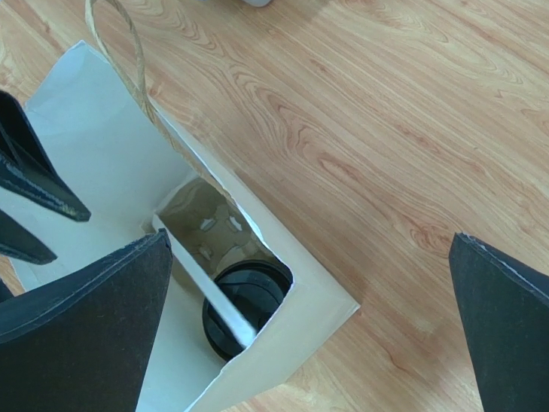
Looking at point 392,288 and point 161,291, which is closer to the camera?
point 161,291

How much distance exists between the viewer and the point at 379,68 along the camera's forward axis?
0.547 meters

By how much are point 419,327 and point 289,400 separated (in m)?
0.147

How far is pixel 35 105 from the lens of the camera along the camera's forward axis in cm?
31.8

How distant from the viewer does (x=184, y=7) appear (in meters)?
0.644

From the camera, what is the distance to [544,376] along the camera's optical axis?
0.086 m

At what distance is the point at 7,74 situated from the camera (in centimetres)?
69.6

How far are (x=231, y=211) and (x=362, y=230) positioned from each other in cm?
14.6

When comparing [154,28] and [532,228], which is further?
[154,28]

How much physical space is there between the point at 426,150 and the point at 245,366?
33.4cm

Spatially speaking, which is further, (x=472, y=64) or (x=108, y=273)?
(x=472, y=64)

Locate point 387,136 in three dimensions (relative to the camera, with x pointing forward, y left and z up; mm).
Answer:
(524, -125, 76)

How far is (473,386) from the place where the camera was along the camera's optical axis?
0.443 meters

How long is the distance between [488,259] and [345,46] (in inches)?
19.57

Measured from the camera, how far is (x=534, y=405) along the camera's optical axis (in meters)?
0.090

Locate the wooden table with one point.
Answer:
(514, 89)

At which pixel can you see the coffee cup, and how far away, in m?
[245, 298], 0.407 m

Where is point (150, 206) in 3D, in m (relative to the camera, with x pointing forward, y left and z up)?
(0.513, 0.127, 0.000)

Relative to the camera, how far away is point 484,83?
509 millimetres
